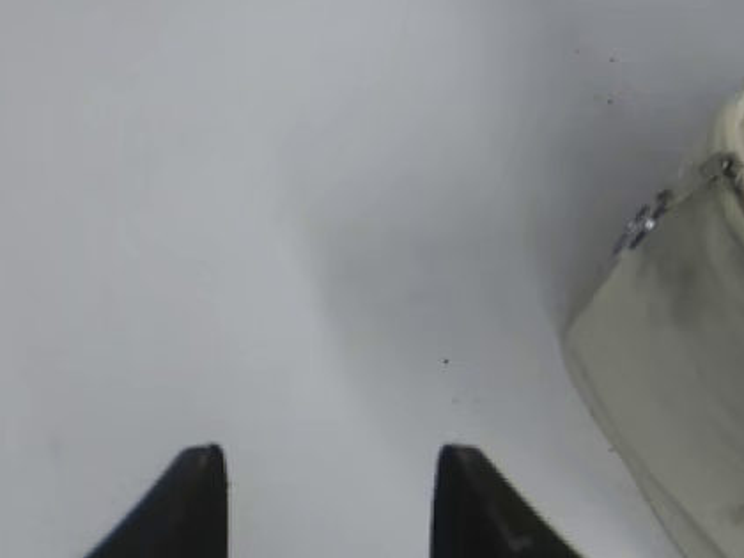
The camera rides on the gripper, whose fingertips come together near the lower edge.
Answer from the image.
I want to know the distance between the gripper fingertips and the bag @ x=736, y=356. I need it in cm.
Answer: about 19.5 centimetres
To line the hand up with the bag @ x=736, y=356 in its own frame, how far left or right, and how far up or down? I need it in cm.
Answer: 12.6 centimetres right, 4.4 centimetres down
